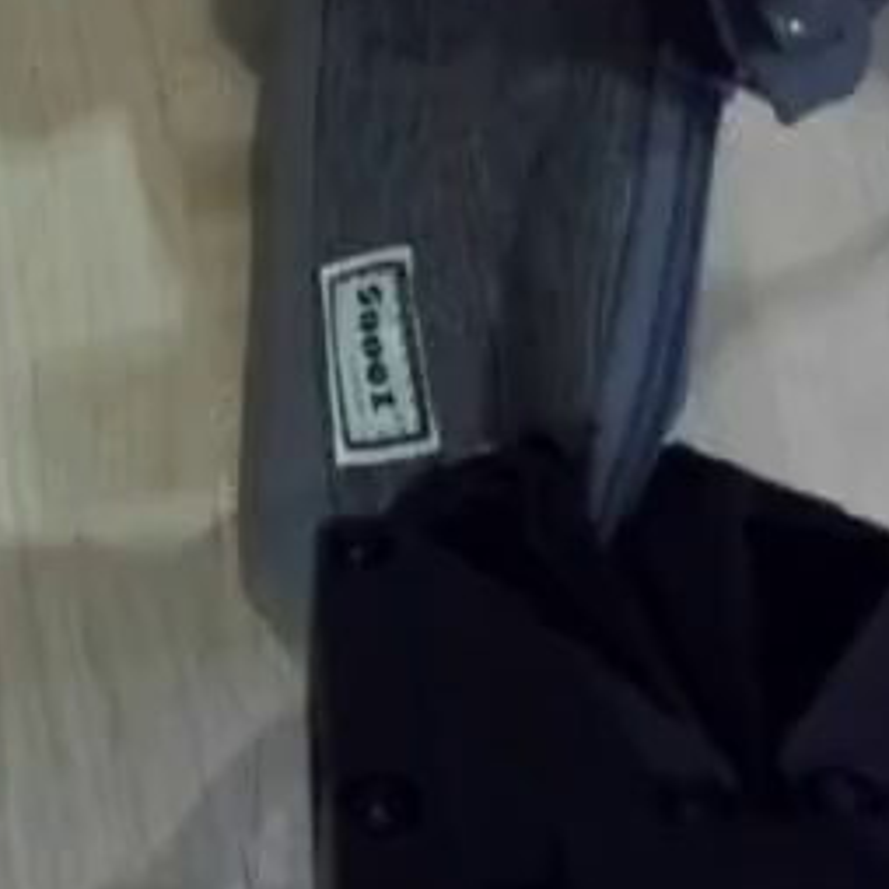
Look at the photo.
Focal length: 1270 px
- the small white label at (372, 355) long side: 4 centimetres
- the small white label at (372, 355) distance from viewpoint: 23 centimetres
